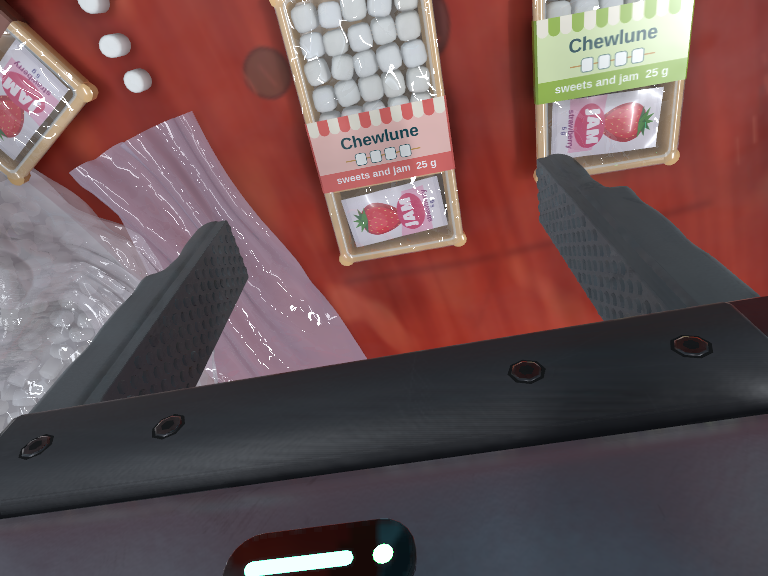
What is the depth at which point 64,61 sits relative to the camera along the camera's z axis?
9.84 inches

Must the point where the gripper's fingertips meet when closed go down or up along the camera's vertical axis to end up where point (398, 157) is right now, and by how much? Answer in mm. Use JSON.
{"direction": "up", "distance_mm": 42}

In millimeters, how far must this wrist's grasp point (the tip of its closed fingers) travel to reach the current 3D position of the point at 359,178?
88

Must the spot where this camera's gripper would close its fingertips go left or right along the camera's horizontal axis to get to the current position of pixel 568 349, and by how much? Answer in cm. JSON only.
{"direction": "right", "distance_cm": 2.5}

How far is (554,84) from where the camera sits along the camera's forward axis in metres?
0.242

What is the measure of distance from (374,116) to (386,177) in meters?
0.031

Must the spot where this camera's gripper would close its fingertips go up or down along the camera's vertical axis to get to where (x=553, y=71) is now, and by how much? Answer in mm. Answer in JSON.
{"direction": "up", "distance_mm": 76}

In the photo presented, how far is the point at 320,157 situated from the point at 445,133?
63mm

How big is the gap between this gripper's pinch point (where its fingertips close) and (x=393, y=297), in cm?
13.9

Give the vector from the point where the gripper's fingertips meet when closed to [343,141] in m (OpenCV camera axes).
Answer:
(-0.020, -0.048, 0.072)

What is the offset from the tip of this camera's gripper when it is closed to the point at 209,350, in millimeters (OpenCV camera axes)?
(-51, 42, -32)

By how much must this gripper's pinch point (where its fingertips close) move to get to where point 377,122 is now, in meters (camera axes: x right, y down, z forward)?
(-0.003, -0.056, 0.067)

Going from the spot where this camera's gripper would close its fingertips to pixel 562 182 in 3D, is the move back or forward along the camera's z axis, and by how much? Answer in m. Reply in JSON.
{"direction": "back", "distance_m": 0.034}

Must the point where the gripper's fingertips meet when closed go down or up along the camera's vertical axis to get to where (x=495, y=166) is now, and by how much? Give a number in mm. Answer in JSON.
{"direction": "up", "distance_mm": 41}

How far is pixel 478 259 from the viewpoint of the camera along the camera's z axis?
1.004ft

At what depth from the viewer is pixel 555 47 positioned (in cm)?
23.4

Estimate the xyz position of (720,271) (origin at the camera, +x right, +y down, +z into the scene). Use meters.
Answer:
(0.062, -0.003, 0.096)

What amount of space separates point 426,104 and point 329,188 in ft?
0.209

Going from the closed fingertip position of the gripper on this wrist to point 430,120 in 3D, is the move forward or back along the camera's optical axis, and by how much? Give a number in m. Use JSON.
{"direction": "forward", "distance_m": 0.067}

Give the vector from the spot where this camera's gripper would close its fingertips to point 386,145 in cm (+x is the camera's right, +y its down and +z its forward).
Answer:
(0.1, -4.7, 7.3)
